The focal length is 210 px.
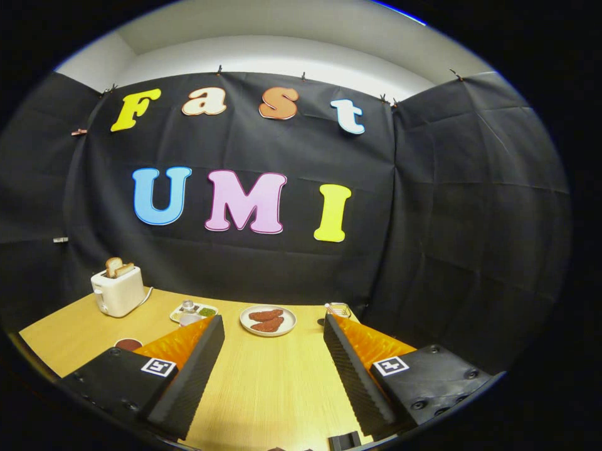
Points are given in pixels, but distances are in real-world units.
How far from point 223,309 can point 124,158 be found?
0.979m

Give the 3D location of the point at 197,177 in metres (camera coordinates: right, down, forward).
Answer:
(-0.446, -0.248, 0.799)

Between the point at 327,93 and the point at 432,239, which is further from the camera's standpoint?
the point at 327,93

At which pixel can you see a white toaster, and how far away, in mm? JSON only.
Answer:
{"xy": [118, 290], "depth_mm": 429}

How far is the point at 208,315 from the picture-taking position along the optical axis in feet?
1.946

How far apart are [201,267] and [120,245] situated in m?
0.464

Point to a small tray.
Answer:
(192,311)

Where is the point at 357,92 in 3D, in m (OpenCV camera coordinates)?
(0.383, -0.949, 0.984)

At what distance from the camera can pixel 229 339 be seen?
48.9 cm

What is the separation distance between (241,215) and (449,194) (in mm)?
936

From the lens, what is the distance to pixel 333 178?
0.939 metres

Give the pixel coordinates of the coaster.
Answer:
[128,343]

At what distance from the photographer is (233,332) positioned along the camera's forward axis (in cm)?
52.9

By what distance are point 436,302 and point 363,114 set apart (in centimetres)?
115.6

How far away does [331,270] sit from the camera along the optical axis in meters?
0.950

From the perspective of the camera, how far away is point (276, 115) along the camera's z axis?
86.8cm

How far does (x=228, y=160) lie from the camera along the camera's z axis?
2.709 ft

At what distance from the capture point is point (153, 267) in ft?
2.511

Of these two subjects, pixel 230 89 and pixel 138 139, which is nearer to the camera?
pixel 138 139

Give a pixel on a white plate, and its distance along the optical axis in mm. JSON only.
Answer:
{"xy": [268, 321], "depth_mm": 620}

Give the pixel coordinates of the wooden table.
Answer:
(266, 388)
